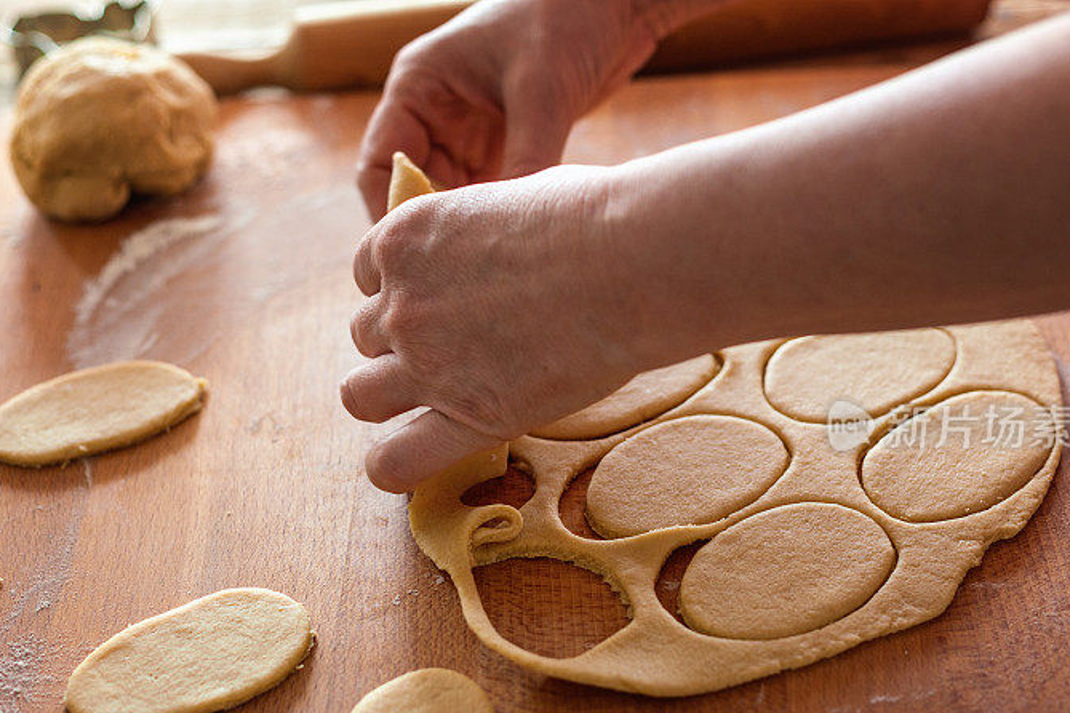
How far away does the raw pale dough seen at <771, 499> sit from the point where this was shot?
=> 61.3 cm, roughly.
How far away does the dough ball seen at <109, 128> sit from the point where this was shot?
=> 76.4 cm, roughly.
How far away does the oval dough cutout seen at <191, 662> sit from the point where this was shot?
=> 57.3 cm, roughly.
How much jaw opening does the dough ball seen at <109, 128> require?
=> About 9.2 cm, judging by the image.
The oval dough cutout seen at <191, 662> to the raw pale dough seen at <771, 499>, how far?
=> Approximately 20.1 cm.
